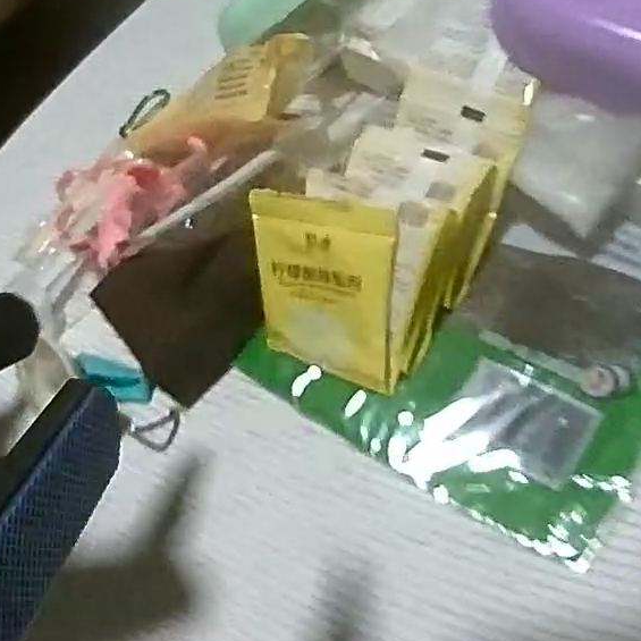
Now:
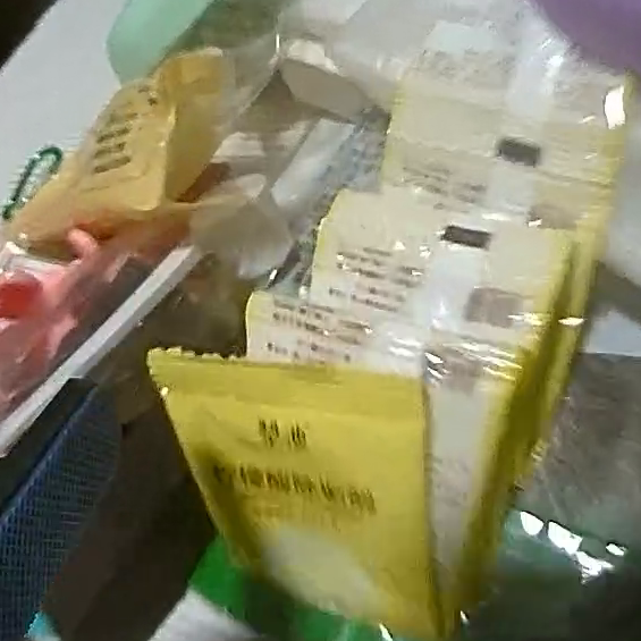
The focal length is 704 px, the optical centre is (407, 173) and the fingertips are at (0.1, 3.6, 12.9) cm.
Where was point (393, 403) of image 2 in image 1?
[380, 225]
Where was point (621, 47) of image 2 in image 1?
[533, 63]
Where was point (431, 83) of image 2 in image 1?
[430, 70]
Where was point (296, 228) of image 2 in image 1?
[337, 153]
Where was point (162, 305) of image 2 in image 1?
[250, 182]
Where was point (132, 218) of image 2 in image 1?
[237, 129]
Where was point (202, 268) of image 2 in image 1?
[277, 165]
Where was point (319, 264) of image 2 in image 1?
[350, 163]
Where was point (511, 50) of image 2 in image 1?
[476, 57]
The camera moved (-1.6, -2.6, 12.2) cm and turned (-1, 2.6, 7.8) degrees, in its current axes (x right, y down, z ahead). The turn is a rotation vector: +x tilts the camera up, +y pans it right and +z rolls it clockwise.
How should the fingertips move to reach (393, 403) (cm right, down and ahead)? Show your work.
Same point in image 1: (380, 225)
Lens distortion: small
With the camera's turn undone = (380, 225) rotated by (1, -2.6, -7.8) degrees = (355, 218)
Disparity in y = 218 - 403 = -185 px
Pixels from centre = 218 - 173 = 45 px
Depth = (focal length × move down - pixels from centre × move ahead) / disparity = (704 × (-2.6) - 45 × 12.2) / (-185) = (-1830.4 - 549) / (-185) = -2379.4 / (-185) = 12.9 cm
Right of the camera ≈ -0.3 cm
Down from the camera ≈ 4.4 cm
Offset = (right, down, depth) - fingertips = (-0.3, 4.4, 12.9) - (0.1, 3.6, 12.9) = (-0.4, 0.8, 0.0) cm
Between the fingers? yes
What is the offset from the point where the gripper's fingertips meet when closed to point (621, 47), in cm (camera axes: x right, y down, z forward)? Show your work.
Same point in image 1: (533, 63)
Lens distortion: small
With the camera's turn undone = (533, 63) rotated by (1, -2.6, -7.8) degrees = (484, 37)
Disparity in x = 484 - 621 = -137 px
Pixels from centre = 484 - 407 = 77 px
Depth = (focal length × move right - pixels from centre × move ahead) / disparity = (704 × (-1.6) - 77 × 12.2) / (-137) = (-1126.4 - 939.4) / (-137) = -2065.8 / (-137) = 15.1 cm
Right of the camera ≈ 4.8 cm
Down from the camera ≈ -2.8 cm
Offset = (right, down, depth) - fingertips = (4.8, -2.8, 15.1) - (0.1, 3.6, 12.9) = (4.7, -6.4, 2.2) cm
Between the fingers? no
